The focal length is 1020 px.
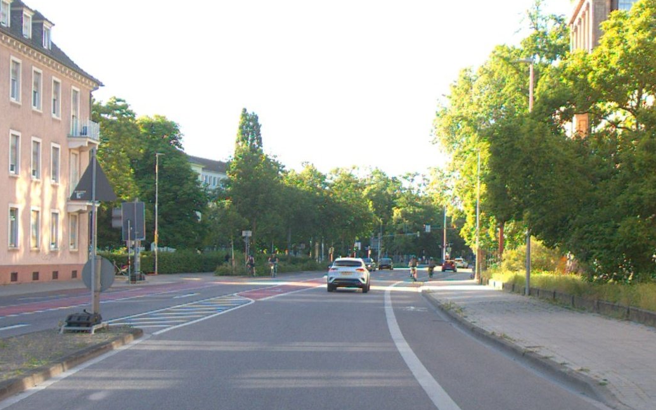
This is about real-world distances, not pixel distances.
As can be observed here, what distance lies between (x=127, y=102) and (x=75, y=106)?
19.1 metres

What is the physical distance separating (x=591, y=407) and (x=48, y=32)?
1929 inches

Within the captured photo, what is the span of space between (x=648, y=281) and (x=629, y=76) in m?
6.64

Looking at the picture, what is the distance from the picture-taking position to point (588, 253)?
2907 cm

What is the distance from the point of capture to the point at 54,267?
5436 centimetres

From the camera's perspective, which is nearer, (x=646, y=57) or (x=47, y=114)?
(x=646, y=57)

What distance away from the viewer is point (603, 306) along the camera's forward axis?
27.2 metres

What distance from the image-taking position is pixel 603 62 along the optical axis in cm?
2961

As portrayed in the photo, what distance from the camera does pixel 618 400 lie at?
11888 millimetres

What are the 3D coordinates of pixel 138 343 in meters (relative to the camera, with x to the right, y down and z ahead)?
(-3.13, 2.17, 16.69)

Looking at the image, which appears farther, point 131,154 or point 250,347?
point 131,154

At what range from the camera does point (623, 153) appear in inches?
1316

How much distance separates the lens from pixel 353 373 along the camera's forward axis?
13711 millimetres

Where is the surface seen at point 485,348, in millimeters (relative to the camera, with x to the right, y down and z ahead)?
(2934, 2554, 19068)

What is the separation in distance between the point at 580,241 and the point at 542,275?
510 inches

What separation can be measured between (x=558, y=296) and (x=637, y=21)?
891 centimetres

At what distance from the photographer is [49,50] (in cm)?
5600

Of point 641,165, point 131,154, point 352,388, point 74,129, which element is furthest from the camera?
point 131,154

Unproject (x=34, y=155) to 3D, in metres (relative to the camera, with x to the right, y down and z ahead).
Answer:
(-14.96, -2.40, 51.78)

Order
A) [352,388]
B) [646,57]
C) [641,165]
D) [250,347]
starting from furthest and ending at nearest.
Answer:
[646,57] → [641,165] → [250,347] → [352,388]

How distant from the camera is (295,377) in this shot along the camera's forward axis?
12891 mm

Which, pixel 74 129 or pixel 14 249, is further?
pixel 74 129

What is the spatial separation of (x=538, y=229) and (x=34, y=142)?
28483mm
